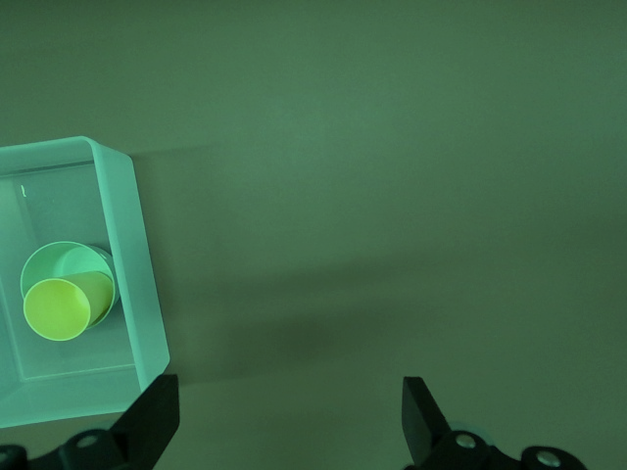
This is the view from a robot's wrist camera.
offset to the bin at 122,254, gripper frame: left by 217 mm, up by 20 mm, forward by 280 mm
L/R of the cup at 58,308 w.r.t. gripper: left
